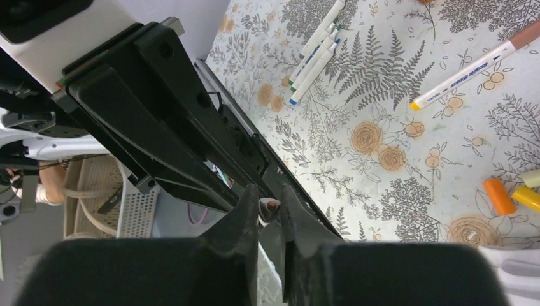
(1) Along the approach direction, how far must the gripper still advance to reach the pen located at 323,60?
Solution: 26.5 cm
(2) What lateral correction lines the TCP up with the pen located at 323,60?
Solution: 7.0 cm to the right
